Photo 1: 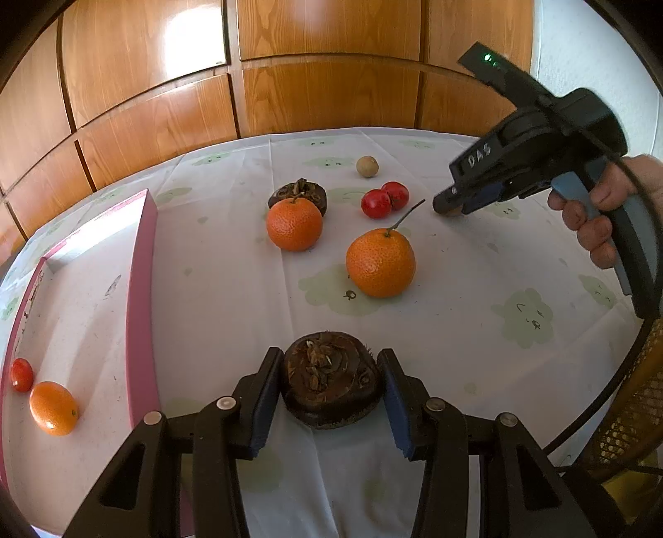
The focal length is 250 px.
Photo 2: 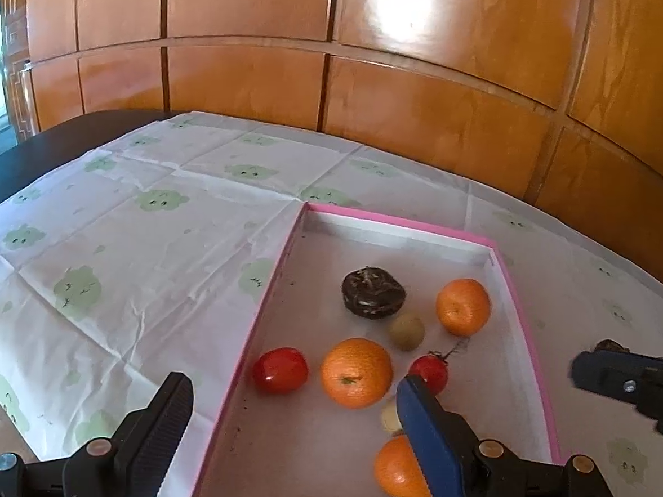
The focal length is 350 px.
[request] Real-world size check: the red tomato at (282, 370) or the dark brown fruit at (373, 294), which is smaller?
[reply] red tomato
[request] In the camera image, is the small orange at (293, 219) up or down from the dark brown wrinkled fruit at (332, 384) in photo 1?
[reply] up
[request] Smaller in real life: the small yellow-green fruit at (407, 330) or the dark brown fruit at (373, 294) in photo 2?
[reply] small yellow-green fruit
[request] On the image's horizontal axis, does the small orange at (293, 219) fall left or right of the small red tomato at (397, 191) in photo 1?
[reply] left
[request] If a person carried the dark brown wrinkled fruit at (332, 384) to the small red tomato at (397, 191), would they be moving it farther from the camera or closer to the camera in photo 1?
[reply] farther
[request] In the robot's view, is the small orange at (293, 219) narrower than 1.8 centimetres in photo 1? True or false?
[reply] false
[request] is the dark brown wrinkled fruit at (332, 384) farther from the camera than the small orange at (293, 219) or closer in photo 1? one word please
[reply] closer
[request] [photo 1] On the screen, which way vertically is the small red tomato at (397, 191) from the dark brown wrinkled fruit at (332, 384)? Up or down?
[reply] up
